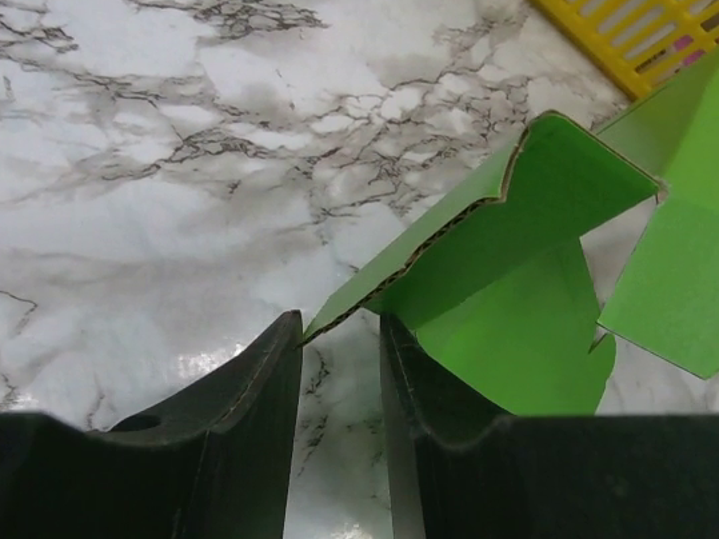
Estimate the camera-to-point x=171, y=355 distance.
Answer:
18.0 centimeters
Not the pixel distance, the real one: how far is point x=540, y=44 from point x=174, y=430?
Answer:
37.9 centimeters
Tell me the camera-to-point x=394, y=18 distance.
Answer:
29.7 centimeters
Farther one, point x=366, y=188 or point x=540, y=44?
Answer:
point x=540, y=44
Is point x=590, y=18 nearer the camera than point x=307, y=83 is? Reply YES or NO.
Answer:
NO
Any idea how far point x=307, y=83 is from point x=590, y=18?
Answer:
23.4 centimeters
